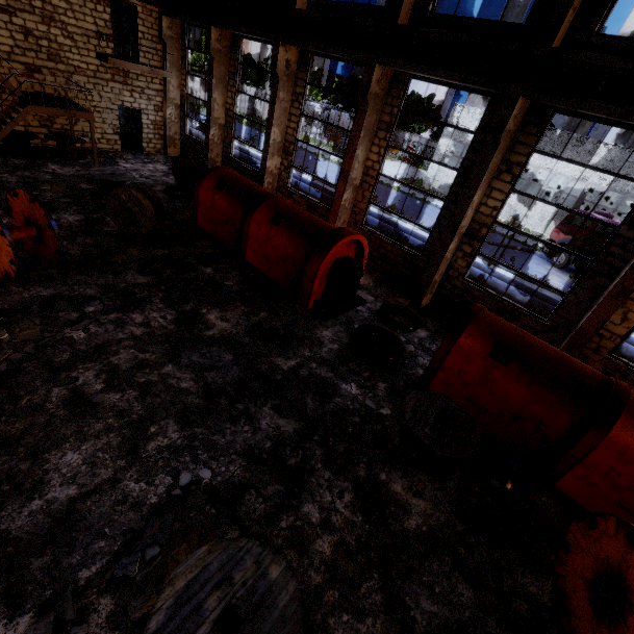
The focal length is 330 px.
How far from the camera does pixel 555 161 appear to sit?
2699cm

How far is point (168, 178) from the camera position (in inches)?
662

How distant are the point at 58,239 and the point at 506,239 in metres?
27.8

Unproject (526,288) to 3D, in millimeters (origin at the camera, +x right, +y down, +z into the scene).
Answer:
(8806, -1190, 13878)

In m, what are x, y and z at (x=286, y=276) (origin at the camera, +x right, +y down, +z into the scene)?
(-0.93, -1.26, 10.30)

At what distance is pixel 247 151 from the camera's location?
22.8m

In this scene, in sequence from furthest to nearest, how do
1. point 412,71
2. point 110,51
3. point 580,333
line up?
point 110,51, point 412,71, point 580,333

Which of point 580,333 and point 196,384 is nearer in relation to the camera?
point 196,384

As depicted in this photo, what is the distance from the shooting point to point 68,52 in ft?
49.7

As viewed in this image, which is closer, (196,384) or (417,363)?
(196,384)

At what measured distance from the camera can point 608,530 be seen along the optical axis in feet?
15.1

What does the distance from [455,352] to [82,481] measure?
7115mm

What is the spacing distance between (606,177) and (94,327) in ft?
112

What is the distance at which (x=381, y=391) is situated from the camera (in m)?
7.87

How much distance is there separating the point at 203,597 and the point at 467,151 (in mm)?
11956

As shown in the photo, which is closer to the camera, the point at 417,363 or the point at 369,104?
the point at 417,363

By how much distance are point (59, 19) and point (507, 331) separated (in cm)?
2133

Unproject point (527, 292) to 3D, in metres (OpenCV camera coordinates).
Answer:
(8.82, -1.05, 13.82)

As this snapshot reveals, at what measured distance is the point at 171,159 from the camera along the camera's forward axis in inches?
771

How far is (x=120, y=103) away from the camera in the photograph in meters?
17.5

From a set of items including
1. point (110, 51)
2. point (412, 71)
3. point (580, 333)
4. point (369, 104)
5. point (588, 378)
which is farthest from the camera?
point (110, 51)

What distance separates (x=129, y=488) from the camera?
195 inches

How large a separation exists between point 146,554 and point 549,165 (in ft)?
115
